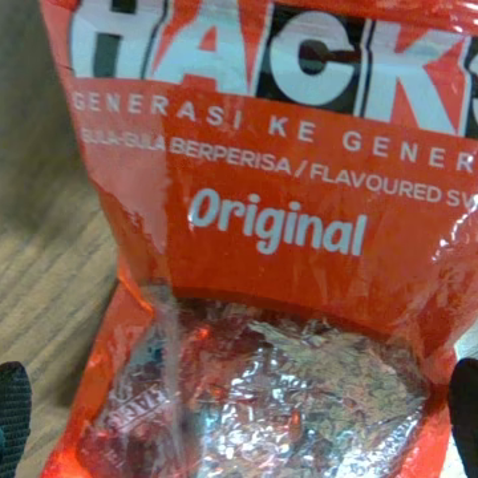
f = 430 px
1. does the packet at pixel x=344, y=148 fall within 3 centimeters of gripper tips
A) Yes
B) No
B) No
